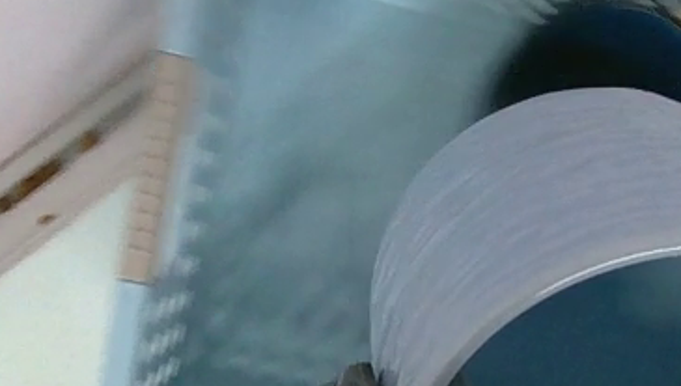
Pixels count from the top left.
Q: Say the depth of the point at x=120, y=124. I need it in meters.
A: 0.418 m
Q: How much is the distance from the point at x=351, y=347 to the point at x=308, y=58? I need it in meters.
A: 0.130 m
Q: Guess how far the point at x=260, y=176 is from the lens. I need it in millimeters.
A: 365 mm
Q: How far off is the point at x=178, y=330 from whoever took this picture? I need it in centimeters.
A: 34.0 cm
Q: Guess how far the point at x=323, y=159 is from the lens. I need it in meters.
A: 0.365 m
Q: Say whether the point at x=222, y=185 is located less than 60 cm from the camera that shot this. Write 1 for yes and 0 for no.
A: 1
